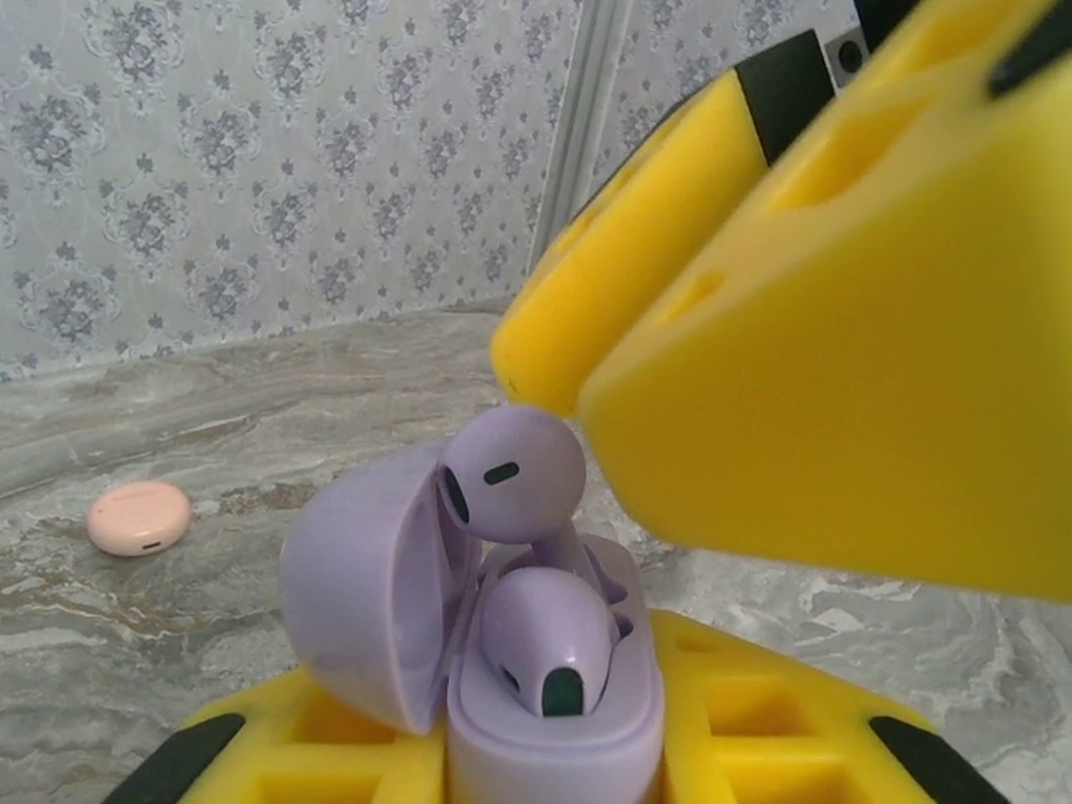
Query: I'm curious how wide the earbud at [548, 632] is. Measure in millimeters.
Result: I'd say 12mm.
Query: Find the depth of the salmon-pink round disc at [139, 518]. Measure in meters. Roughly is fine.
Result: Estimated at 0.35m.
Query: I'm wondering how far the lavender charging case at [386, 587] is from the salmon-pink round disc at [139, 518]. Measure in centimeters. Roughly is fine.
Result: roughly 36cm
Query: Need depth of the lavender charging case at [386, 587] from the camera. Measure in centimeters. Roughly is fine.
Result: It's 5cm away.
